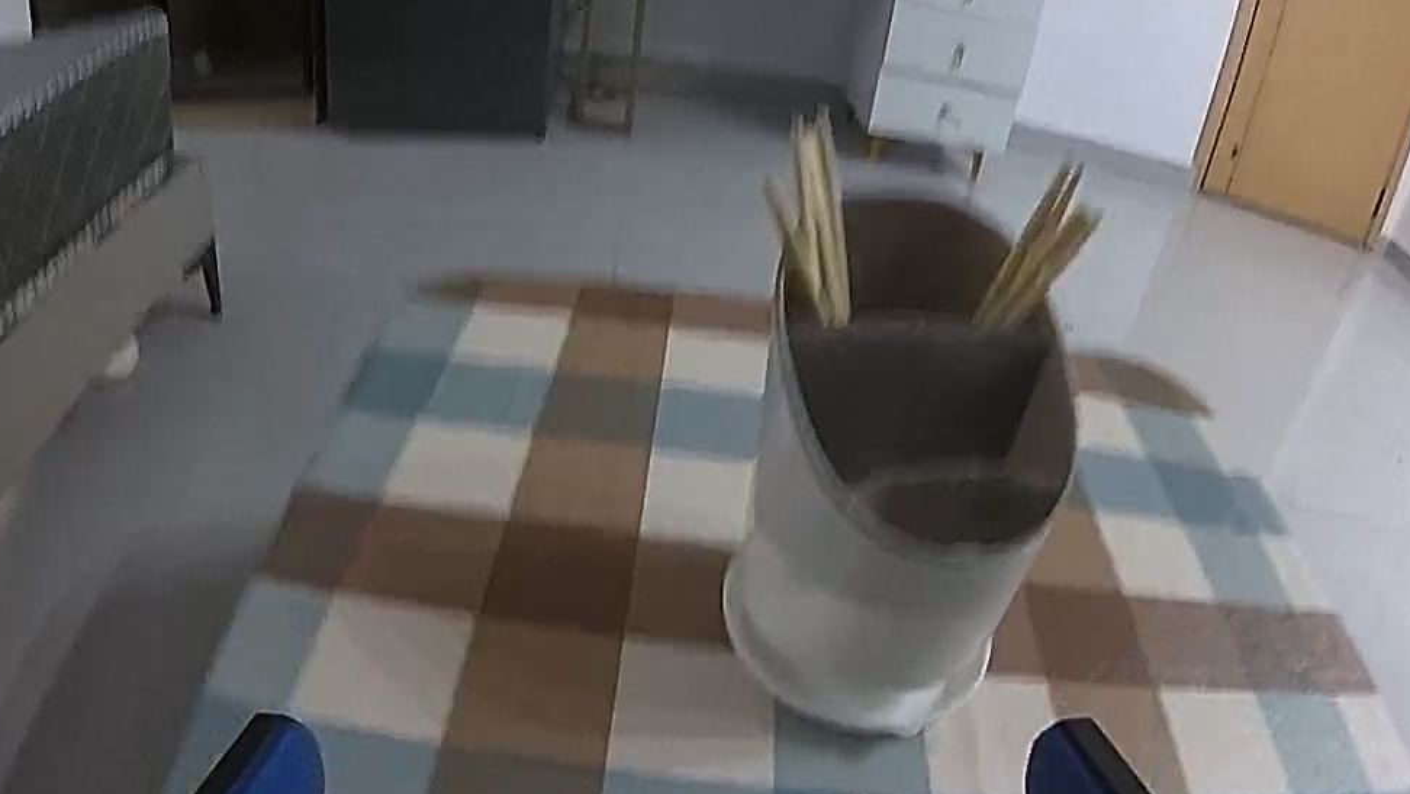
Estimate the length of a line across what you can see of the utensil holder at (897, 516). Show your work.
Actual size ≈ 20.0 cm
Edge pixels: (873, 734), (937, 199)
Size in pixels = √((937 - 873)² + (734 - 199)²) = 539 px
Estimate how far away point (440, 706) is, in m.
0.326
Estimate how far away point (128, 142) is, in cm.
84.2
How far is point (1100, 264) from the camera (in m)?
1.670
